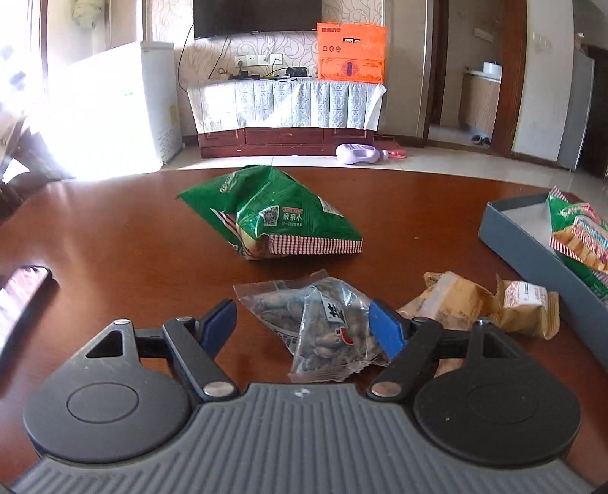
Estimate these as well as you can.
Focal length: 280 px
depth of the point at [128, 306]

Its depth is about 0.193 m.

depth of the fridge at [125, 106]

Its depth is about 1.353 m.

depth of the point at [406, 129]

Its depth is about 2.046 m.

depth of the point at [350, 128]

Its depth is about 1.693 m.

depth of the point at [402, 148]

Its depth is about 1.860 m.

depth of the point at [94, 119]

Its depth is about 1.370 m.

